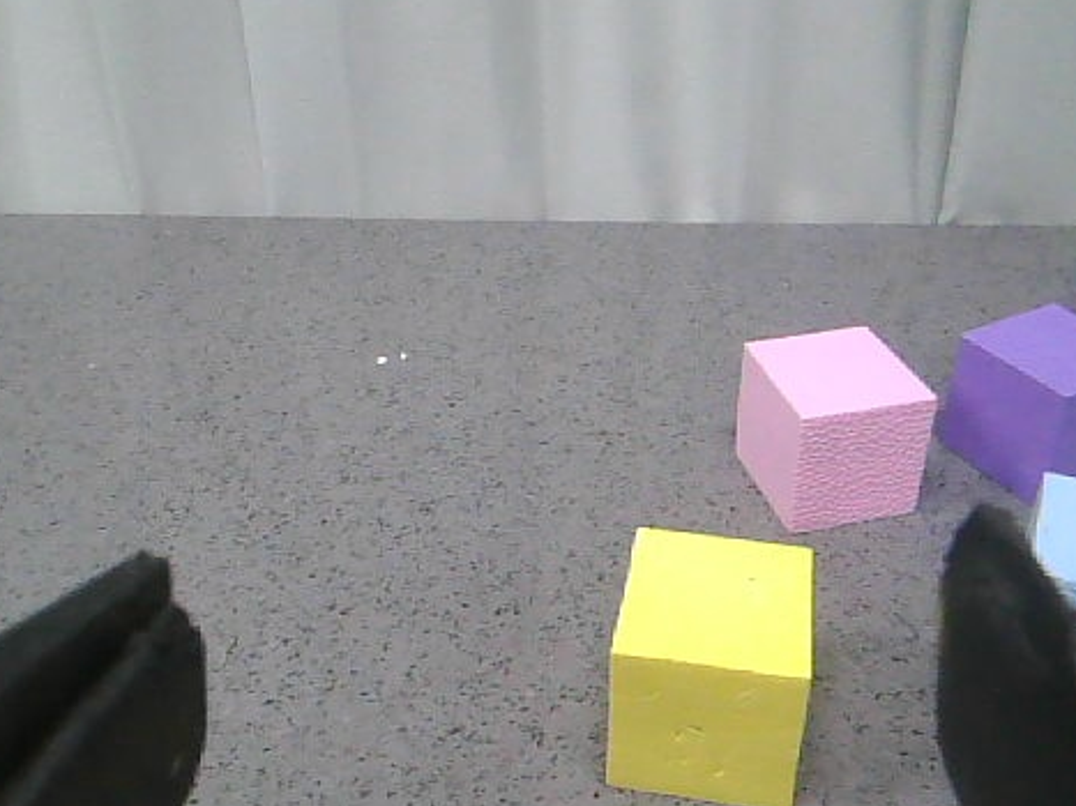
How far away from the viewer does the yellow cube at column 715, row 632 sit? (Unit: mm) 345 millimeters
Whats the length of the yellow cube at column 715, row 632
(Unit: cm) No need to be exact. 8 centimeters
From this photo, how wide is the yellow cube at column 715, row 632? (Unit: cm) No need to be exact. 6 centimeters
